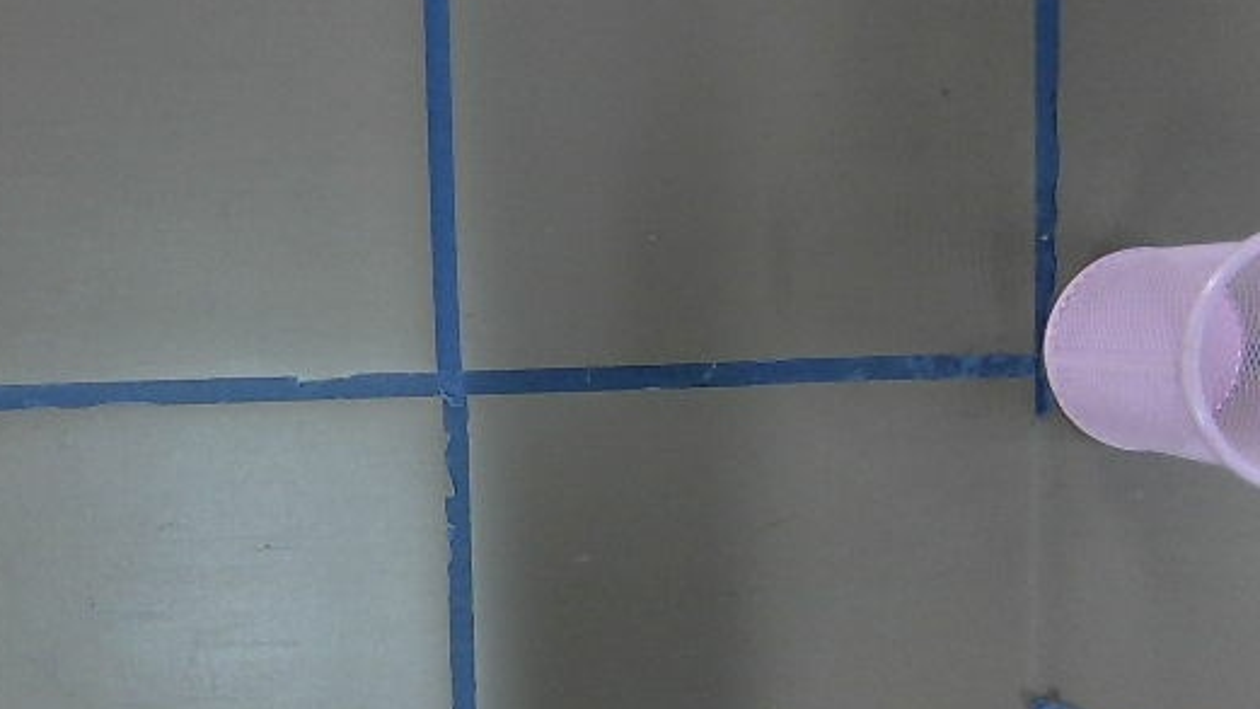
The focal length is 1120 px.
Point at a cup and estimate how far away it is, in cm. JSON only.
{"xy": [1164, 364], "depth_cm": 37.4}
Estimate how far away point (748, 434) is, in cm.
45.8
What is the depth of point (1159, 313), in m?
0.38
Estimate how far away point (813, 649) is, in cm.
46.3
